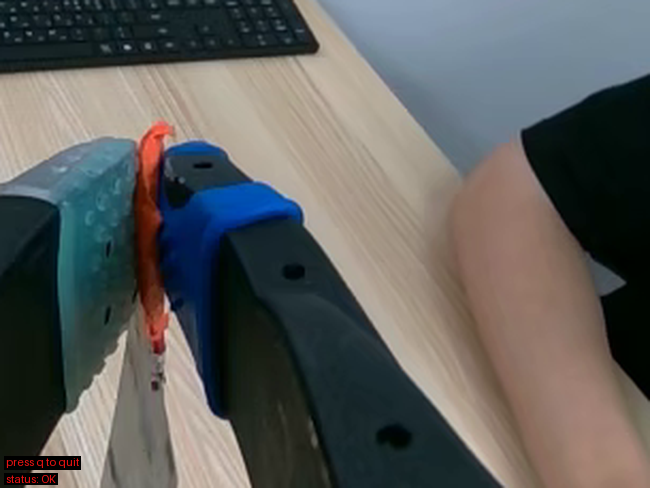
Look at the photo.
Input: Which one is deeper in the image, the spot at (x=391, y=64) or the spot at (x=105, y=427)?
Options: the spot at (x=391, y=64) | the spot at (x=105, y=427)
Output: the spot at (x=391, y=64)
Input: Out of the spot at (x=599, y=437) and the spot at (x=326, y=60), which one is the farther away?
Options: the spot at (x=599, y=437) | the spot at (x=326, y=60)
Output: the spot at (x=326, y=60)
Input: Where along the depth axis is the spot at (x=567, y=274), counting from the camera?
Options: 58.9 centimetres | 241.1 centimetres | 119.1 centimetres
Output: 58.9 centimetres
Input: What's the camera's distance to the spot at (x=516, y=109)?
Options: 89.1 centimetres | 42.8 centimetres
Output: 89.1 centimetres
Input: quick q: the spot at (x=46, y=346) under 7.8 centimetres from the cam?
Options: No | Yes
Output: No
